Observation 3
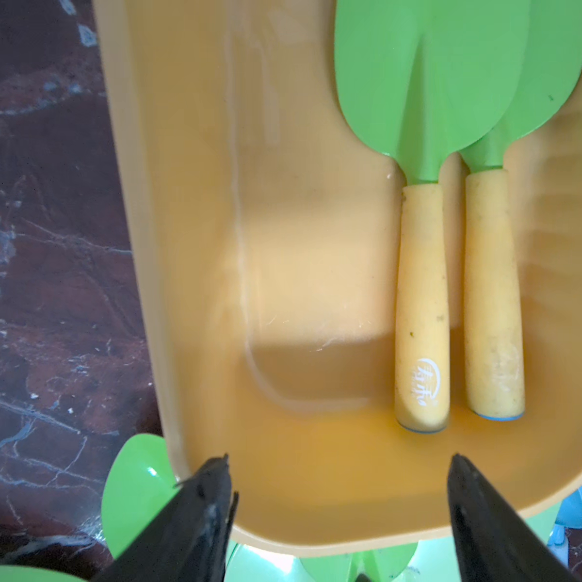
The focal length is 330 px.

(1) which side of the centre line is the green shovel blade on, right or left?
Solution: right
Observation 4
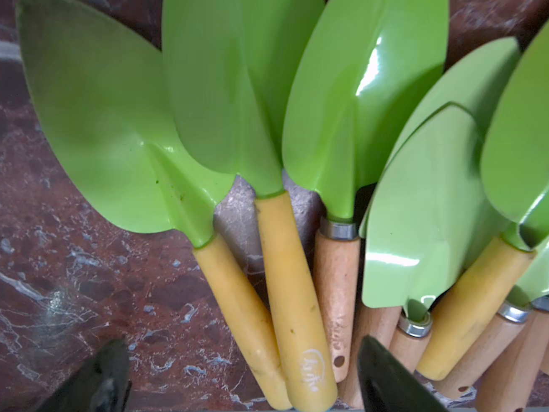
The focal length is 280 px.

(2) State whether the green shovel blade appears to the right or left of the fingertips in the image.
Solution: left
